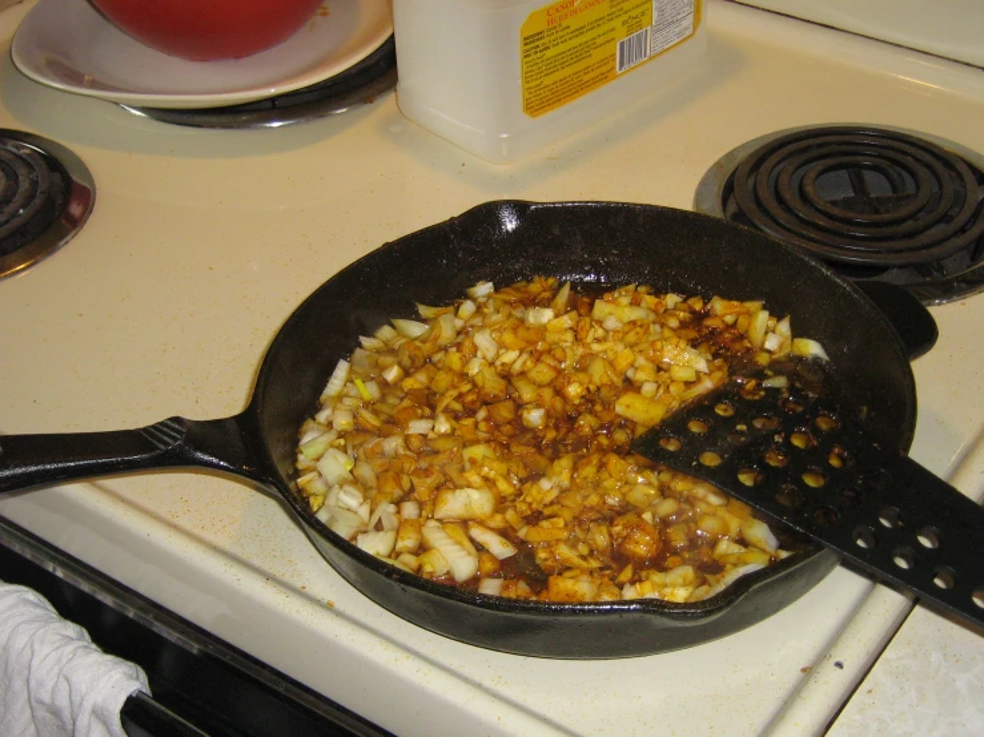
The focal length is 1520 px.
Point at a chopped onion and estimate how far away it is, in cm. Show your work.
Position in the image: (450, 551)
Opposite edges: (425, 523), (473, 576)
Apparent size = √((473 - 425)² + (576 - 523)²) = 72 px
Actual size ≈ 3.3 cm
Distance from the camera = focal length × actual size / apparent size = 1520 × 3.3 / 72 = 69.7 cm
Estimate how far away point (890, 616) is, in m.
0.668
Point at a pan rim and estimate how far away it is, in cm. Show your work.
Position in the image: (533, 604)
Opposite edges: (261, 434), (911, 439)
Apparent size = √((911 - 261)² + (439 - 434)²) = 650 px
Actual size ≈ 26.5 cm
Distance from the camera = focal length × actual size / apparent size = 1520 × 26.5 / 650 = 62.0 cm
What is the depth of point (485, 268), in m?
0.841
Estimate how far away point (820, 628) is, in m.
0.669
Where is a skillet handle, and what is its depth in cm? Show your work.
Position in the image: (904, 315)
Opposite edges: (872, 282), (932, 346)
Apparent size = √((932 - 872)² + (346 - 282)²) = 88 px
Actual size ≈ 4.3 cm
Distance from the camera = focal length × actual size / apparent size = 1520 × 4.3 / 88 = 74.3 cm
